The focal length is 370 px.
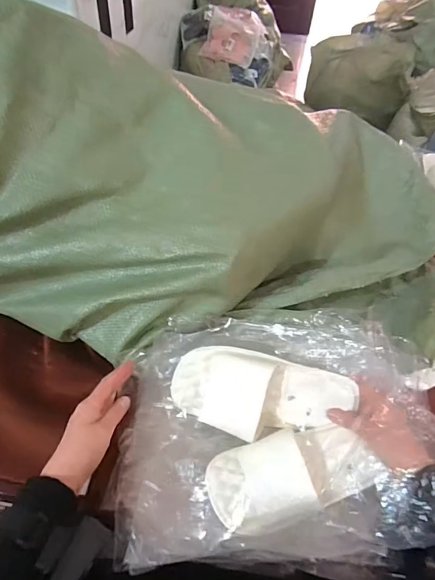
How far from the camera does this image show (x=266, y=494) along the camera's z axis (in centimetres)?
43.2

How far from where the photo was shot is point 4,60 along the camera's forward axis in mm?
420

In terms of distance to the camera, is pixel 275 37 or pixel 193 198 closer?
pixel 193 198

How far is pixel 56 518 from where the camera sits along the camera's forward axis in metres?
0.34

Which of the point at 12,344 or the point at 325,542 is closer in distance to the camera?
the point at 325,542

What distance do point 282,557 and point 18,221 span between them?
1.673 feet

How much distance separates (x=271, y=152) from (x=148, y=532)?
50.7 centimetres

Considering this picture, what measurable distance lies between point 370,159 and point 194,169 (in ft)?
1.15

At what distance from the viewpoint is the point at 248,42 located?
2227mm

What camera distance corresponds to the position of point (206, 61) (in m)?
2.23

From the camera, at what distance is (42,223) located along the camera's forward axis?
0.49m

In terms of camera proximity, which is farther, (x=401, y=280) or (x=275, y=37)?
(x=275, y=37)

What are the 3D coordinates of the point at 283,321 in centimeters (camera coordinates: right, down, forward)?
(9.8, 4.6, 55.6)

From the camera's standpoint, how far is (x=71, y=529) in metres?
0.34

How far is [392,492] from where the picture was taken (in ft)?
1.23

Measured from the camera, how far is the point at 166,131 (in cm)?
53.2

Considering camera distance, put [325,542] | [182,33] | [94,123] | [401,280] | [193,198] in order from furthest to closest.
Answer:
[182,33], [401,280], [193,198], [94,123], [325,542]

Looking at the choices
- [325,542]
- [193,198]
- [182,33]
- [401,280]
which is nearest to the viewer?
[325,542]

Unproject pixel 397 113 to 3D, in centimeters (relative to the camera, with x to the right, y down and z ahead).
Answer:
(85.4, -83.8, 177.2)

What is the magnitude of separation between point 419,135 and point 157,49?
140.6cm

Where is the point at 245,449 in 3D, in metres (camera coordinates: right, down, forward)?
(0.033, 0.193, 0.453)

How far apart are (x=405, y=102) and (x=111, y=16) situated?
4.426ft

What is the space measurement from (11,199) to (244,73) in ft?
7.11
